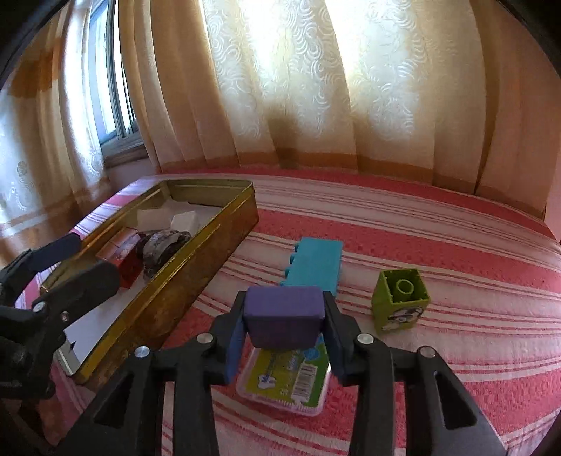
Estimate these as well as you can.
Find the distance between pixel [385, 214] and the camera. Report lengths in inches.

Approximately 10.7in.

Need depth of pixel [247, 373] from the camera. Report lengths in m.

Its depth is about 0.110m.

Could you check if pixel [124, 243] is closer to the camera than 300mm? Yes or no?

Yes

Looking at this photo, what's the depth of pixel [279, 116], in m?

Estimated at 0.381m.

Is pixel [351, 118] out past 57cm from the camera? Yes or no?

No

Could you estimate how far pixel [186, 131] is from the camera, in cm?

43.5cm from the camera.

